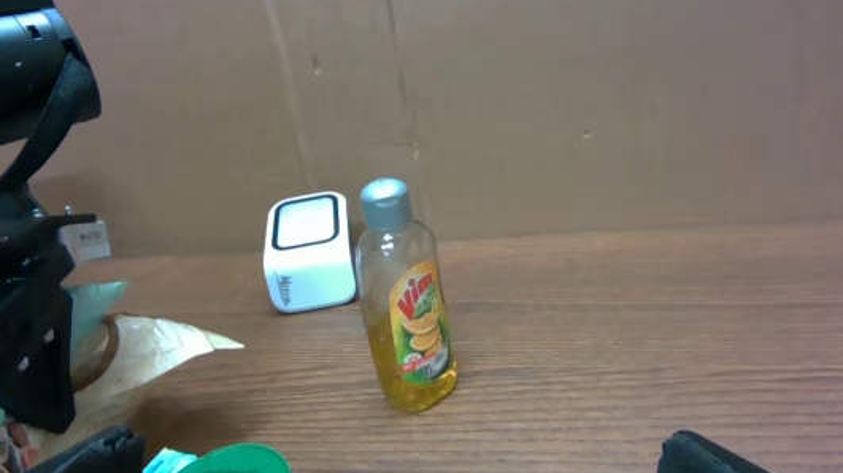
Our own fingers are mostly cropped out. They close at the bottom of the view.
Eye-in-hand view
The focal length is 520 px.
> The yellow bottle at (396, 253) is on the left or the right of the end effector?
left
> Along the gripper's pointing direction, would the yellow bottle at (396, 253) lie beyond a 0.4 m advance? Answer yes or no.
no
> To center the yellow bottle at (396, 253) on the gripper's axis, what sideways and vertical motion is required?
left 0.013 m, down 0.058 m
